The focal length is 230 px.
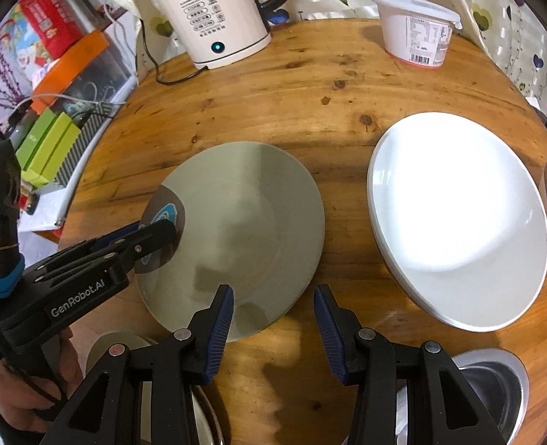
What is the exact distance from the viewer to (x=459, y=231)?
4.09 inches

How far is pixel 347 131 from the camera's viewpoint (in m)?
0.177

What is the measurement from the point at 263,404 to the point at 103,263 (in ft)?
0.416

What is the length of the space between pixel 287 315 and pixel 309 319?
0.014 m

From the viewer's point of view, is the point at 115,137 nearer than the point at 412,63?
No

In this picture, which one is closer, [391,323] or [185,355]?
[185,355]

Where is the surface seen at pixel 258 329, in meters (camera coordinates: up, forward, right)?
(-0.059, 0.116, -0.008)

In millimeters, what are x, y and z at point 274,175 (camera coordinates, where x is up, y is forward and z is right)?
(33, 158, 1)

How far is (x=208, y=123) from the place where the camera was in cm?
23.1

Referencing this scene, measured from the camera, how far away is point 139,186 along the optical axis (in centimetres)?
22.3

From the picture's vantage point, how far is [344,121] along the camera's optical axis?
18.3 cm

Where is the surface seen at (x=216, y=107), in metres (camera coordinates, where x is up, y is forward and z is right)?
(0.138, 0.241, -0.068)

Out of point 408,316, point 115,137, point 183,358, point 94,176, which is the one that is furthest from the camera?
point 115,137

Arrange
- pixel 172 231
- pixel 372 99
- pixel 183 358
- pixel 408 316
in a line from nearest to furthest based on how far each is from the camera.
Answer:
pixel 183 358 → pixel 408 316 → pixel 172 231 → pixel 372 99

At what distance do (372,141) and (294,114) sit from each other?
0.258 feet

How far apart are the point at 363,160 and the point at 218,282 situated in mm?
139

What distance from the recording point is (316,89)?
210 millimetres

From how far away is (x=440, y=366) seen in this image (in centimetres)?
5.1

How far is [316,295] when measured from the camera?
0.362ft

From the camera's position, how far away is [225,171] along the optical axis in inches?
6.88

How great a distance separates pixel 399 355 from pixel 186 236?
15.8 centimetres

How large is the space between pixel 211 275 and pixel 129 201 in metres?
0.151

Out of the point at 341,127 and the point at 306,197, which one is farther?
the point at 341,127
